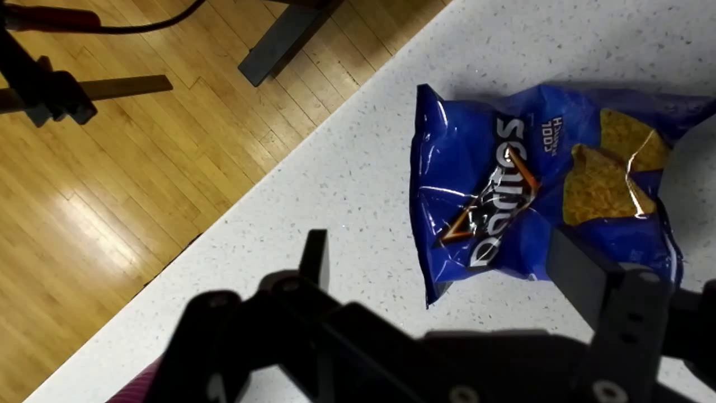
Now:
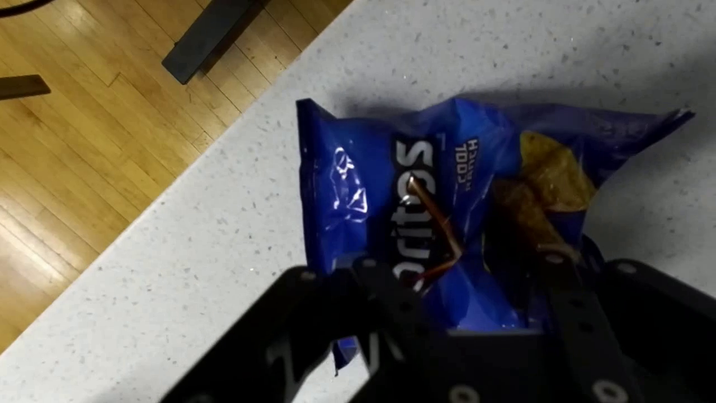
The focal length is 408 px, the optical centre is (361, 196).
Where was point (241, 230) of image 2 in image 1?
[338, 193]
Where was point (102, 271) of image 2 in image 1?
[227, 224]
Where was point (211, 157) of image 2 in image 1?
[320, 134]
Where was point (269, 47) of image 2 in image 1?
[333, 53]
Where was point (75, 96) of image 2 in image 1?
[161, 97]
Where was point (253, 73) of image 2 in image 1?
[318, 76]
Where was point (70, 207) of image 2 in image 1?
[151, 197]
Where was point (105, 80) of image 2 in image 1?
[187, 83]
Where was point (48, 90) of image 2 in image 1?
[171, 87]
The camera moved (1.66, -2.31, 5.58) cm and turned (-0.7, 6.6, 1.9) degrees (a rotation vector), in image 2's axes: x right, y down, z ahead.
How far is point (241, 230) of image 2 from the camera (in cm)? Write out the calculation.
Match in image 1: (338, 193)
Lens distortion: small
With the camera's turn undone = (338, 193) rotated by (0.7, -6.6, -1.9) degrees = (290, 189)
Disparity in x = 290 - 241 = 49 px
Pixels from centre = 290 - 361 = -71 px
Depth = (focal length × move right - pixels from centre × move ahead) / disparity = (408 × 1.66 - (-71) × 5.58) / 49 = (677.28 - (-396.18)) / 49 = 1073.46 / 49 = 21.9 cm
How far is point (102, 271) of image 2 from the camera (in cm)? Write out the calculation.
Match in image 1: (227, 224)
Lens distortion: small
With the camera's turn undone = (227, 224) rotated by (0.7, -6.6, -1.9) degrees = (174, 226)
Disparity in x = 174 - 102 = 72 px
Pixels from centre = 174 - 361 = -187 px
Depth = (focal length × move right - pixels from centre × move ahead) / disparity = (408 × 1.66 - (-187) × 5.58) / 72 = (677.28 - (-1043.46)) / 72 = 1720.74 / 72 = 23.9 cm
